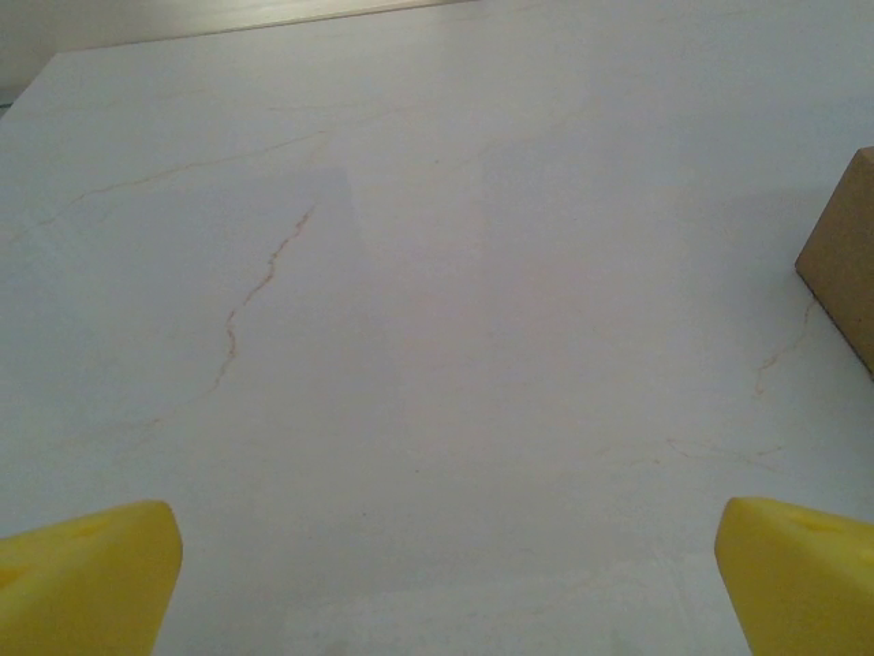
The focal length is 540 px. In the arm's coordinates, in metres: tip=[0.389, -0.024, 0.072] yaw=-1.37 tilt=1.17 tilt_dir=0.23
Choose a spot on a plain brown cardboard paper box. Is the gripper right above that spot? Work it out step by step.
Plain brown cardboard paper box: at (836, 260)
Where the gripper would land: (462, 613)
Error right in the image: about 0.128 m
Error up in the image: about 0.099 m
Image right, in the arm's axes = (cos(yaw), sin(yaw)) = (cos(-1.37), sin(-1.37)) = (0.199, -0.980)
Image up, in the arm's axes = (-sin(yaw), cos(yaw)) = (0.980, 0.199)
Move = error right * image right + error up * image up = 0.128 * (0.199, -0.980) + 0.099 * (0.980, 0.199) = (0.122, -0.106) m
New position = tip + move = (0.389, -0.024) + (0.122, -0.106) = (0.511, -0.130) m
Length of the move = sqrt(0.122^2 + (-0.106)^2) = 0.162 m
Lined up (within 0.02 m)? 0.162 >= 0.02, so no
